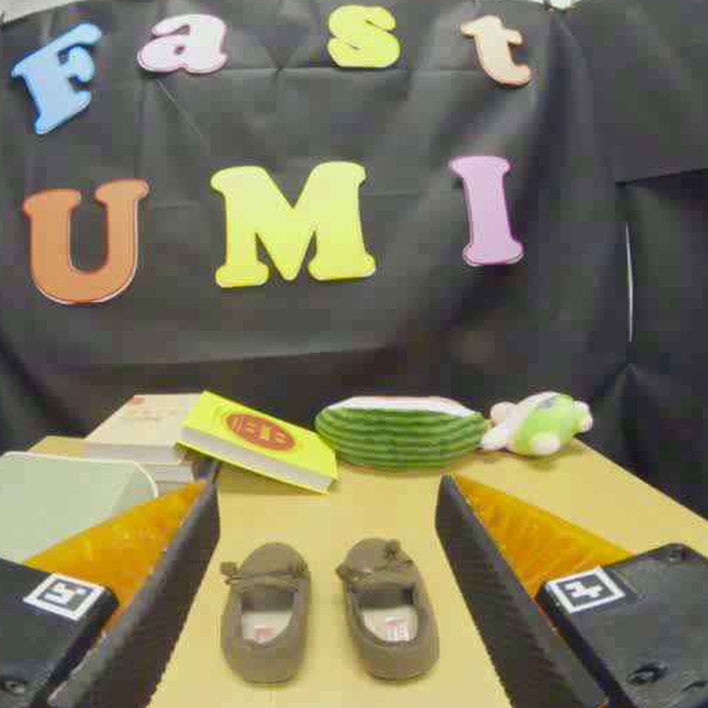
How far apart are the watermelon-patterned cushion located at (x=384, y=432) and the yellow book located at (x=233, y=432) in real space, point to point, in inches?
10.1in
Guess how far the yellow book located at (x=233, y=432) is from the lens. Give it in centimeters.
71.3cm
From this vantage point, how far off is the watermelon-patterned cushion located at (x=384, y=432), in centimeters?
73.6cm
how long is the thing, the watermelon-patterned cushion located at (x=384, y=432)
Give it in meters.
0.303m
